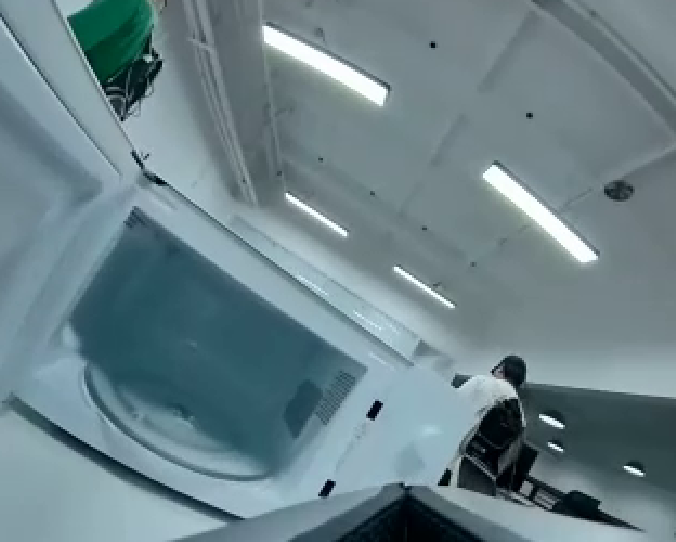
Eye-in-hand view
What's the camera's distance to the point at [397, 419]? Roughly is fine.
31 cm, roughly.

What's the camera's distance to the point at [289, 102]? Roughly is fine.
434 cm, roughly.

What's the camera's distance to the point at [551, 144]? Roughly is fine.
250 cm, roughly.

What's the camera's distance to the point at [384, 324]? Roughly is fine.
580 cm, roughly.

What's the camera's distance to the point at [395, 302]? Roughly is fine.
605 cm, roughly.

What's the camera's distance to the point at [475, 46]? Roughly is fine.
233 cm, roughly.

